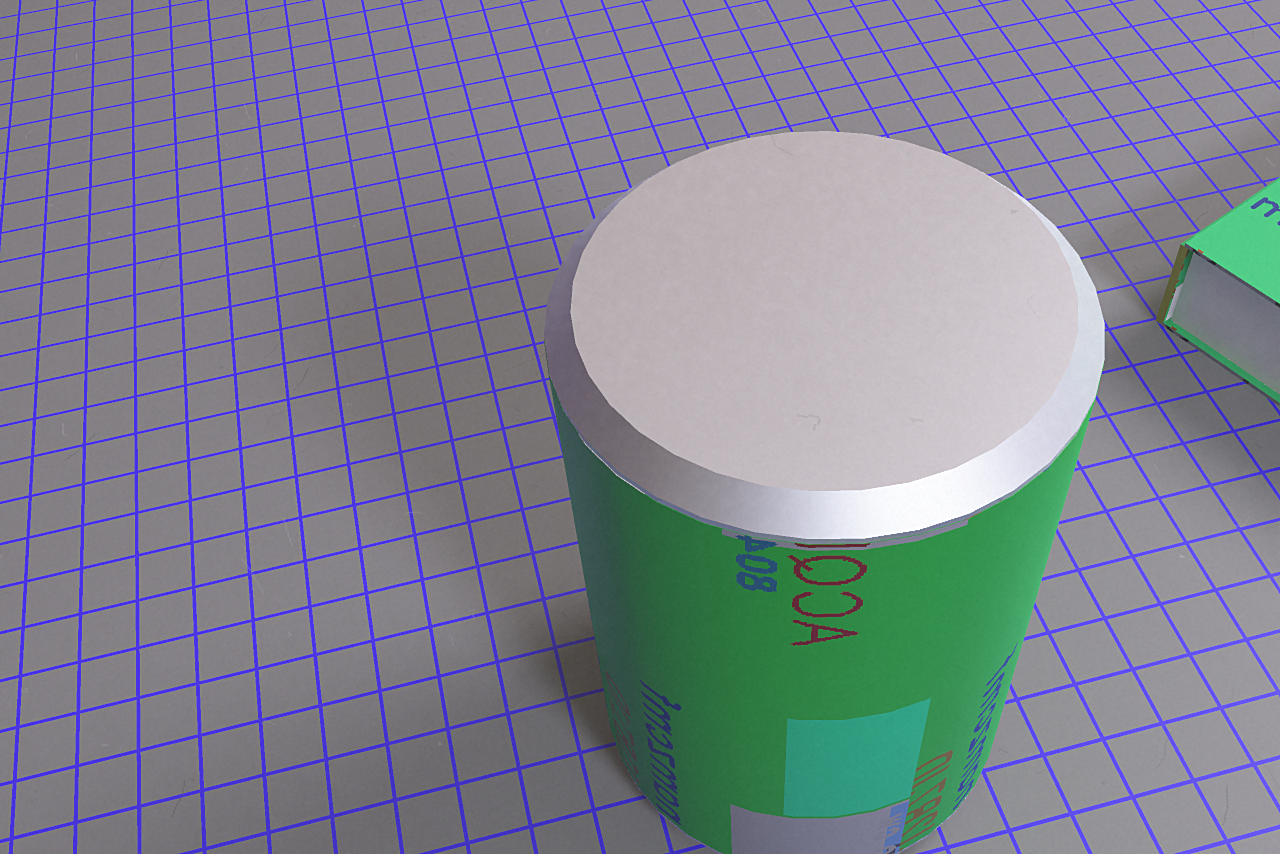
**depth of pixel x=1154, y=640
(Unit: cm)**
26.7 centimeters.

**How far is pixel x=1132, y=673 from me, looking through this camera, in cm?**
26.2 centimeters.

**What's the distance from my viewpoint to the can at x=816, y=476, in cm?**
16.0 centimeters.

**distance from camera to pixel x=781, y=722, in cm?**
19.5 centimeters.

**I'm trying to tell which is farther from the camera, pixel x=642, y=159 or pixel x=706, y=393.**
Pixel x=642, y=159.

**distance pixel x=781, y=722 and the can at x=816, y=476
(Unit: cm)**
5.1 centimeters.

